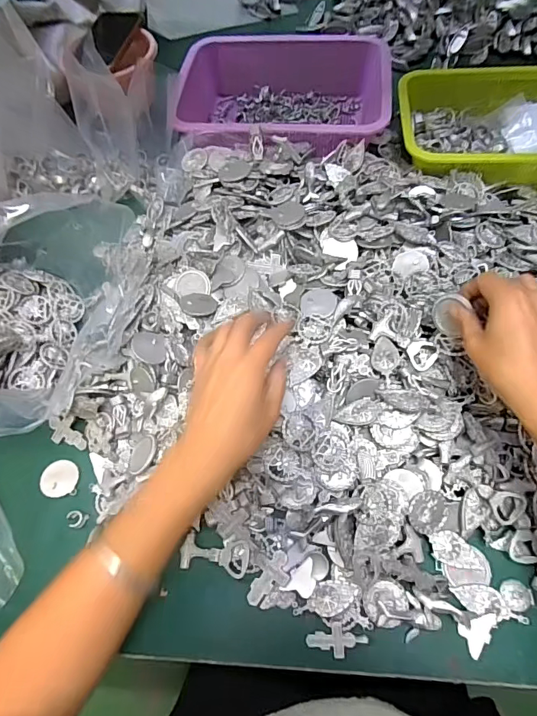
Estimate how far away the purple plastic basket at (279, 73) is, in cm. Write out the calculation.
Edges: (176, 97), (392, 97)
Real size ≈ 32.6 cm
Size in the image = 392 − 176 = 216 px
Focal length ≈ 440 px
Distance = focal length × real size / size in the image = 440 × 32.6 / 216 = 66.4 cm
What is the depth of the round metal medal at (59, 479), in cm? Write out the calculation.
Edges: (39, 479), (79, 479)
Real size ≈ 4.0 cm
Size in the image = 79 − 39 = 40 px
Distance = focal length × real size / size in the image = 440 × 4.0 / 40 = 44.0 cm
